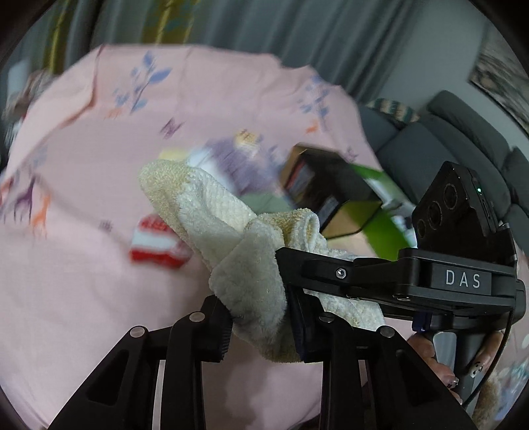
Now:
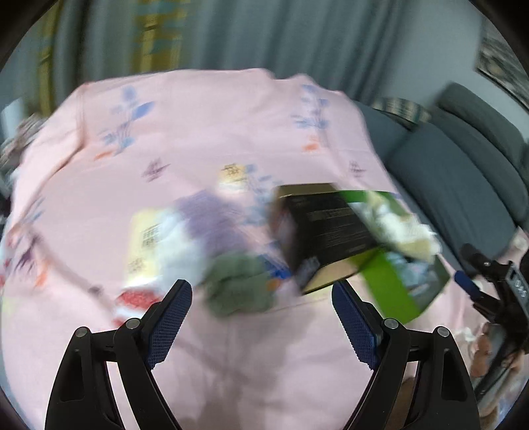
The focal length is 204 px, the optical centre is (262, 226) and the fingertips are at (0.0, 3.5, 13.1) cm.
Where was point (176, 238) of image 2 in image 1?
[206, 170]
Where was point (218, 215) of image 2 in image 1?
[244, 159]
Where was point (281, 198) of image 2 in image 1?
[295, 156]
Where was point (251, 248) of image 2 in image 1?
[273, 192]
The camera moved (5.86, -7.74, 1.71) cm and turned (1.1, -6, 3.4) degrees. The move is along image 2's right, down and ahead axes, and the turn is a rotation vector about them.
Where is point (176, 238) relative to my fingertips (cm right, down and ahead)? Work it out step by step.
In image 1: (206, 170)
Lens distortion: small
Without the rotation = (206, 170) rotated by (-1.1, 6, -3.4) degrees = (226, 178)
Disparity in y = 178 - 238 = -60 px
Pixels from centre = 178 - 226 = -48 px
Depth = (focal length × move down - pixels from centre × move ahead) / disparity = (204 × (-7.74) - (-48) × 1.71) / (-60) = (-1578.96 - (-82.08)) / (-60) = -1496.88 / (-60) = 24.9 cm
Right of the camera ≈ -11.4 cm
Down from the camera ≈ 1.6 cm
From the fingertips = (right, down, depth) - fingertips = (-11.4, 1.6, 24.9) - (0.0, 3.5, 13.1) = (-11.4, -1.9, 11.8) cm
If I closed now, would that point be between the fingertips? no
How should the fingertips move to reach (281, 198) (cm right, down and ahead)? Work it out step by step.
In image 1: (295, 156)
Lens distortion: too large to triangulate
Depth by eye ≈ 29.4 cm
Right of the camera = (x - centre x) × depth / focal length = (281 - 262) × 29.4 / 204 = 2.7 cm
Down from the camera = (y - centre y) × depth / focal length = (198 - 226) × 29.4 / 204 = -4.0 cm
From the fingertips = (right, down, depth) - fingertips = (2.7, -4.0, 29.4) - (0.0, 3.5, 13.1) = (2.7, -7.5, 16.3) cm
If I closed now, would that point be between the fingertips? no
